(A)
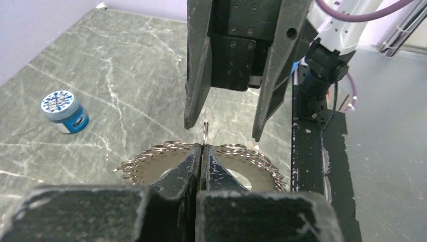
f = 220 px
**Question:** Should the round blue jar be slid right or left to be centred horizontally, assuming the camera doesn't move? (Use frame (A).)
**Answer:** right

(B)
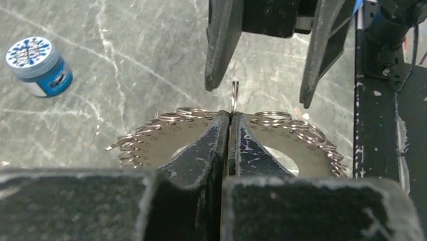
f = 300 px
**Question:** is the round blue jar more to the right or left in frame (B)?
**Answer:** left

